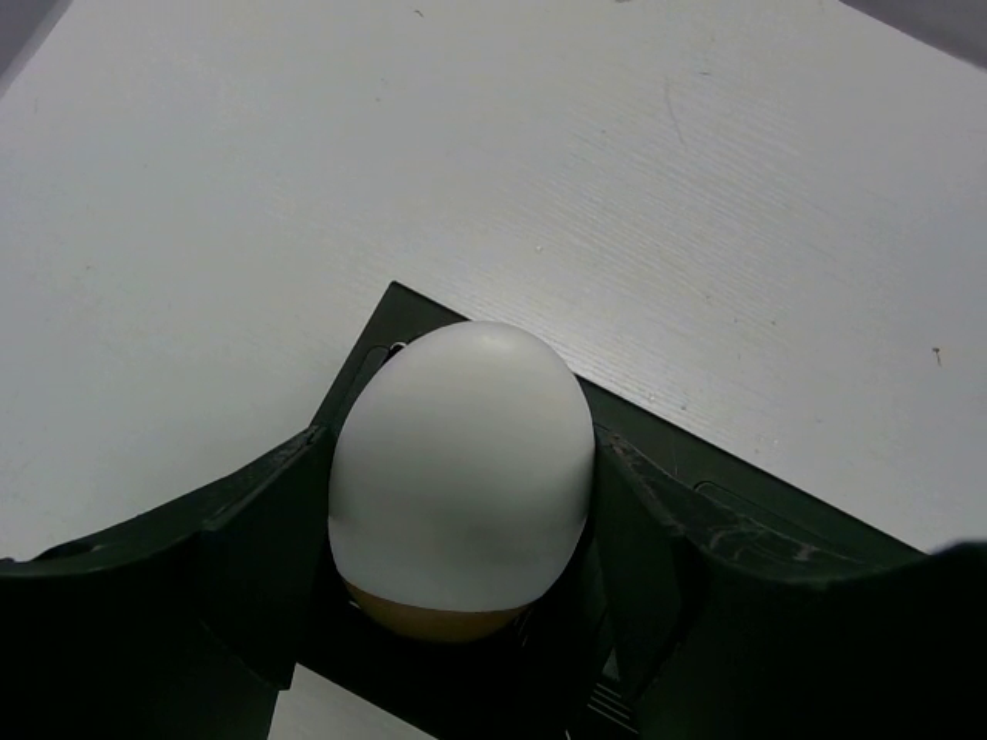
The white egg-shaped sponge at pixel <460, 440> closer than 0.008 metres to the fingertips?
No
